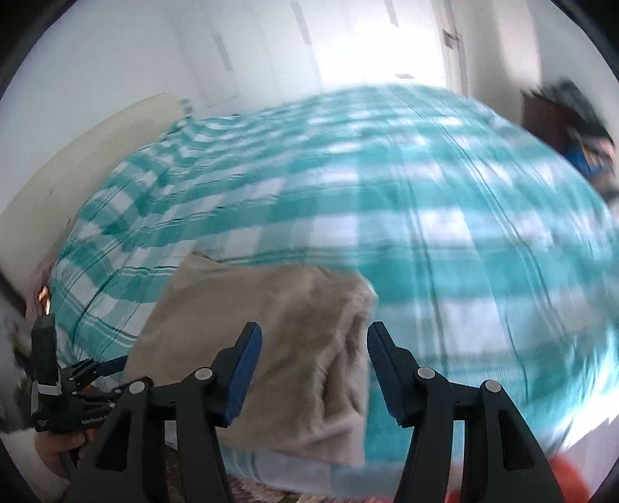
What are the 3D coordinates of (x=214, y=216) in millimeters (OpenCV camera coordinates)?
(-238, -120, 534)

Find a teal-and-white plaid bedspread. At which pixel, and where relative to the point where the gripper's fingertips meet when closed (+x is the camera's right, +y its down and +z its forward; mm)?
[445,232], offset (199, -87, 190)

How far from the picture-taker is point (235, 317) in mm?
262

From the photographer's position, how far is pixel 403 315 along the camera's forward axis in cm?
24.8

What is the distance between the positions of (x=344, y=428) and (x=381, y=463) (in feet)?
0.189

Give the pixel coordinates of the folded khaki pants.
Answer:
(267, 348)

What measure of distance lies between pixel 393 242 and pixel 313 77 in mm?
2181

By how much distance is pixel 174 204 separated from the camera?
681 millimetres

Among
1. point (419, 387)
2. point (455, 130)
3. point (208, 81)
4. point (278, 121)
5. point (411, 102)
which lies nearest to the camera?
point (419, 387)

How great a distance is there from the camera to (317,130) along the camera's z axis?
754 mm

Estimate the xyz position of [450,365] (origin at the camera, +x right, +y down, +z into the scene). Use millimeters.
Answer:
(135, 97, 191)

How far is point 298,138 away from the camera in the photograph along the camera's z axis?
748mm

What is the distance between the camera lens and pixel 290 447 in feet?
0.507

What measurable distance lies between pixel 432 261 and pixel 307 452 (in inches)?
10.60

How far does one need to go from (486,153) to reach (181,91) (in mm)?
2410

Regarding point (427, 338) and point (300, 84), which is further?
point (300, 84)

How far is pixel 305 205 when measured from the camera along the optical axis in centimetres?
44.9

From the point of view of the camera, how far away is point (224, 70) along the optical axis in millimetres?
1626

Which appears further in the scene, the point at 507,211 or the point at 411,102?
the point at 411,102
